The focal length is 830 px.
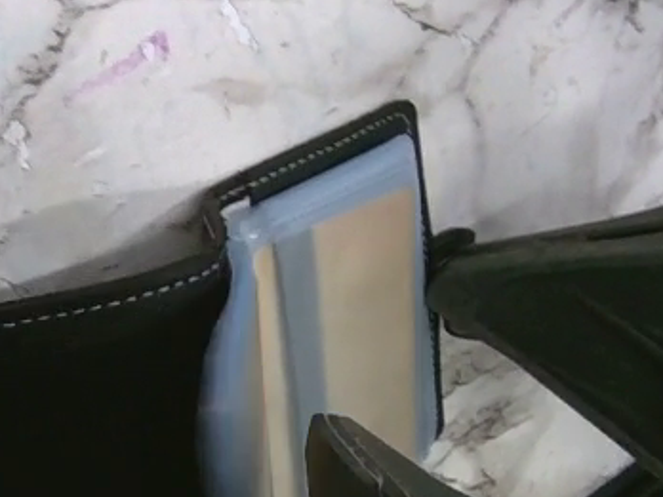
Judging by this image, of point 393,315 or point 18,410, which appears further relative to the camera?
point 393,315

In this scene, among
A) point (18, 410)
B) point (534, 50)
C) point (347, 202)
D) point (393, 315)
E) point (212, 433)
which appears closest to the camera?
point (18, 410)

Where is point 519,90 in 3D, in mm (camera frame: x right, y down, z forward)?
(52, -45, 261)

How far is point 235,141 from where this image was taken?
0.599ft

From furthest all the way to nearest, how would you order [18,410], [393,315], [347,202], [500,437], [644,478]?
[644,478] > [500,437] > [393,315] > [347,202] > [18,410]

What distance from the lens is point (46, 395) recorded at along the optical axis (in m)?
0.146

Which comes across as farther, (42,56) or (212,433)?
(212,433)

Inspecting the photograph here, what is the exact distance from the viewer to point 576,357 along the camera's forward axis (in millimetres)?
219

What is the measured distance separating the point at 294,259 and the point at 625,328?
0.083 m

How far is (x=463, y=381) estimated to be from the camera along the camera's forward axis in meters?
0.269

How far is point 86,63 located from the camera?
0.152 m

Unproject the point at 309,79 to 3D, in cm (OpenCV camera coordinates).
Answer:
(-0.6, -3.8, 19.6)

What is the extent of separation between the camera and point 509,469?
0.990 ft

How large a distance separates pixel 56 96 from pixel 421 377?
132 millimetres

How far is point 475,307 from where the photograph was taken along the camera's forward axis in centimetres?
22.5

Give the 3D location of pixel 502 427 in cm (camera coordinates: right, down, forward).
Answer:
(5.6, 6.1, 29.2)

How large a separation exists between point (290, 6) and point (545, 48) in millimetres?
106

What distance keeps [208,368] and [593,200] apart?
0.591 ft

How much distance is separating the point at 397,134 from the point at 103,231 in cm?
8.4

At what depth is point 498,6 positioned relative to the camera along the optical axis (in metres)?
0.245

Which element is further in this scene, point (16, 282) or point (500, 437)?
point (500, 437)

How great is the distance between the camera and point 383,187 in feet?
0.673

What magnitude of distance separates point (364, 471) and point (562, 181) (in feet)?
0.646
